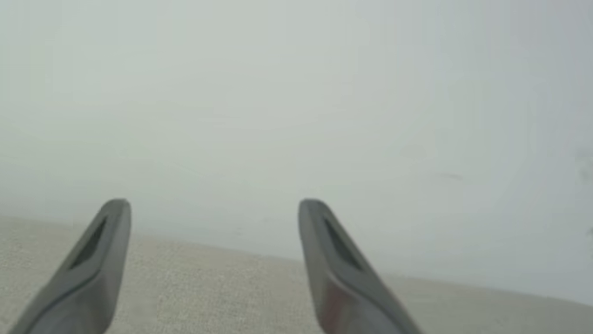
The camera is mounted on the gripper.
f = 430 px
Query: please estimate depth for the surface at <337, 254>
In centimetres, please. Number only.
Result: 9.0
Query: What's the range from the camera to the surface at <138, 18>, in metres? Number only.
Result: 0.564
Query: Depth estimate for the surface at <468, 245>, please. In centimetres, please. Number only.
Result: 62.7
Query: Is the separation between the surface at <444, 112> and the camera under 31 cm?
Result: nope
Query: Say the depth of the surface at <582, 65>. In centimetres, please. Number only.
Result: 54.9
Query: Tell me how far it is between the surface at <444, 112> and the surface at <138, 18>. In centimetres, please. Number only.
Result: 41.9
